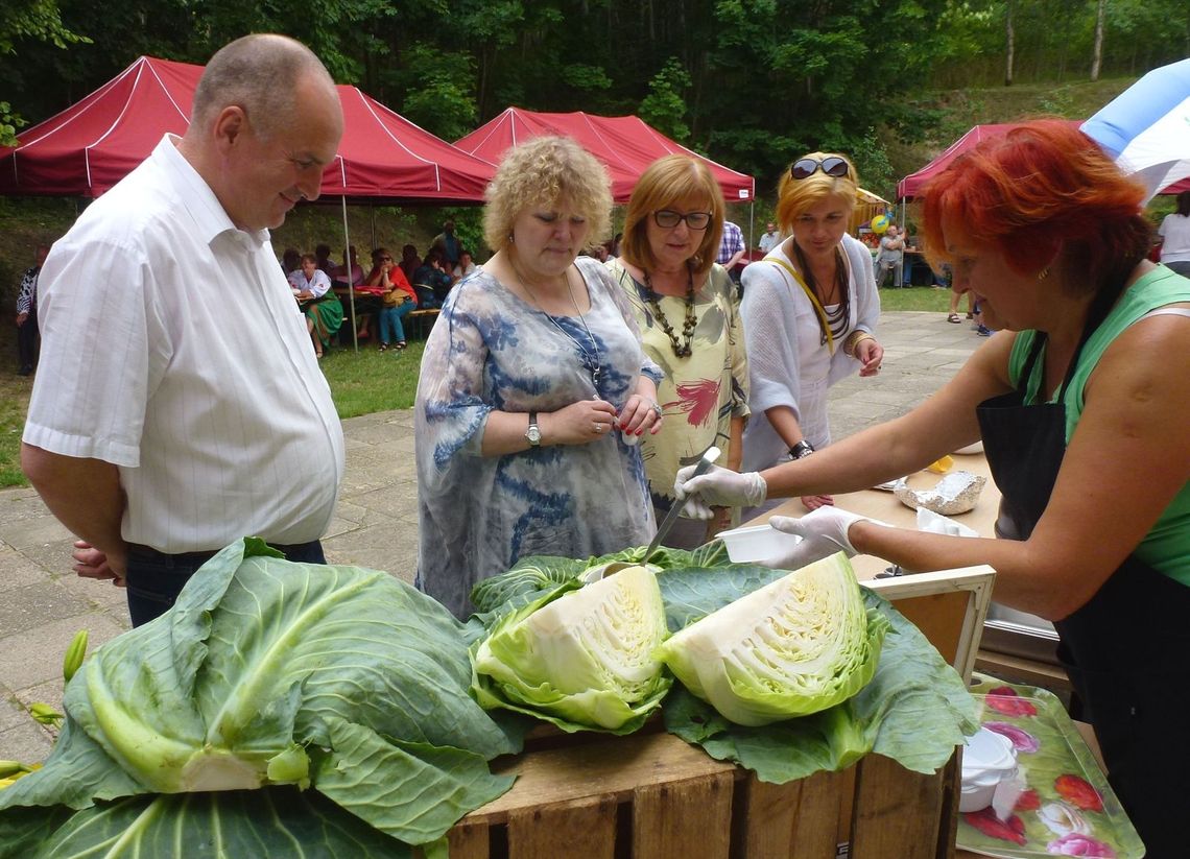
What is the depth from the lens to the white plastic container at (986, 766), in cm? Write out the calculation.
Edges: (997, 732), (997, 817)
True span parallel to the image plane: about 14.3 cm
Apparent span = 817 - 732 = 85 px
Focal length: about 830 px
Distance = focal length * true span / apparent span = 830 * 14.3 / 85 = 139.6 cm
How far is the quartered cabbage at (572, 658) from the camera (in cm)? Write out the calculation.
Edges: (473, 677), (673, 678)
True span parallel to the image plane: about 24.9 cm
Apparent span = sqrt((673 - 473)^2 + (678 - 677)^2) = 200 px
Distance = focal length * true span / apparent span = 830 * 24.9 / 200 = 103.3 cm
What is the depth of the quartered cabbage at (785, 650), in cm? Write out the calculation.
Edges: (676, 678), (859, 584)
True span parallel to the image plane: about 26.9 cm
Apparent span = sqrt((859 - 676)^2 + (678 - 584)^2) = 206 px
Distance = focal length * true span / apparent span = 830 * 26.9 / 206 = 108.4 cm
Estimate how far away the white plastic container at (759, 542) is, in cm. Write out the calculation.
Edges: (724, 546), (801, 538)
True span parallel to the image plane: about 18.2 cm
Apparent span = sqrt((801 - 724)^2 + (546 - 538)^2) = 77 px
Distance = focal length * true span / apparent span = 830 * 18.2 / 77 = 196.2 cm
